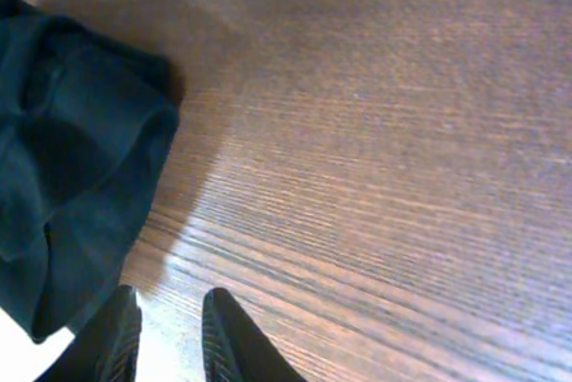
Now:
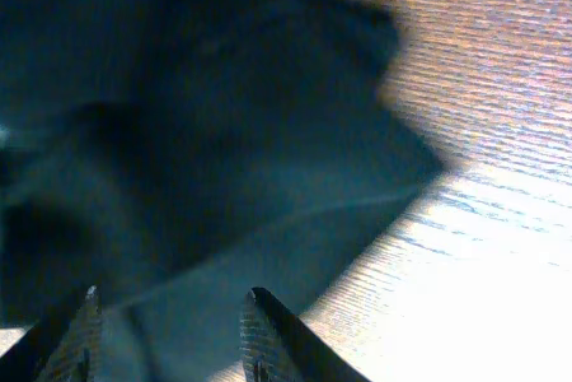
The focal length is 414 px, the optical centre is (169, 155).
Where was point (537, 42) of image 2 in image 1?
[286, 168]
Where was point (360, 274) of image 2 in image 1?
hidden
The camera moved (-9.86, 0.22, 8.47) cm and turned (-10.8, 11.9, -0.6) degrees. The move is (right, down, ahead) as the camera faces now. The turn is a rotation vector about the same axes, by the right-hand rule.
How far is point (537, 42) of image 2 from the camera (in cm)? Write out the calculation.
In image 1: (286, 168)
Lens distortion: small
Without the rotation = (286, 168) rotated by (10.8, -11.9, 0.6) degrees = (198, 91)
Shift in x = 198 - 537 = -339 px
Pixels from centre = 198 - 169 = 29 px
Depth = (focal length × move right - pixels from centre × move ahead) / shift = (414 × (-9.86) - 29 × 8.47) / (-339) = (-4082.04 - 245.63) / (-339) = -4327.67 / (-339) = 12.8 cm
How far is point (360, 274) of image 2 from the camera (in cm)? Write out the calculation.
In image 1: hidden, so can't triangulate
Depth ≈ 16.6 cm
